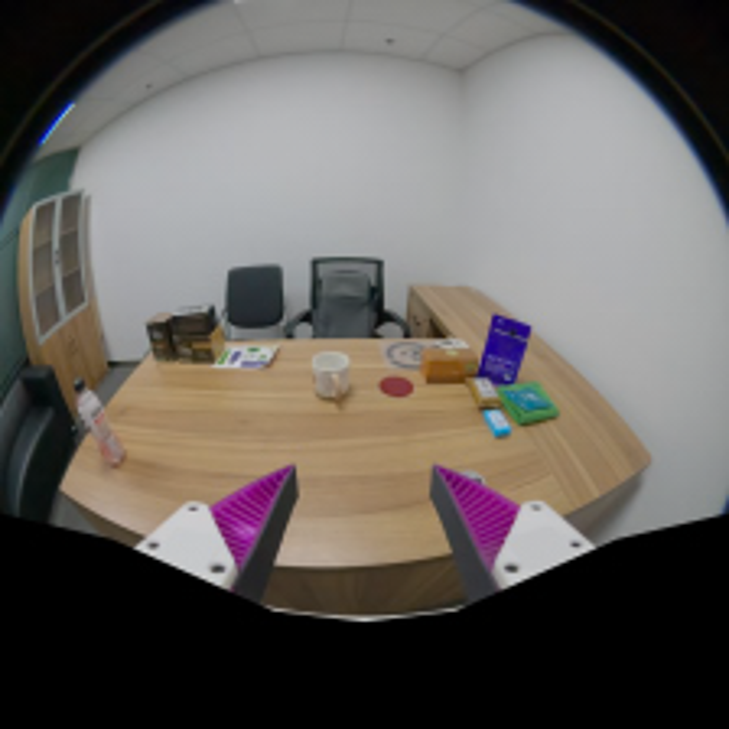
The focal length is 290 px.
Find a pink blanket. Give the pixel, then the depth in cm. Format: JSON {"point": null, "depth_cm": null}
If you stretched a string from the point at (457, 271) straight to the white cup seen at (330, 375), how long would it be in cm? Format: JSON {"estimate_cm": 169.6}
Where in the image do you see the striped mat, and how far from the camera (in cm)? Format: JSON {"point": null, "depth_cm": null}
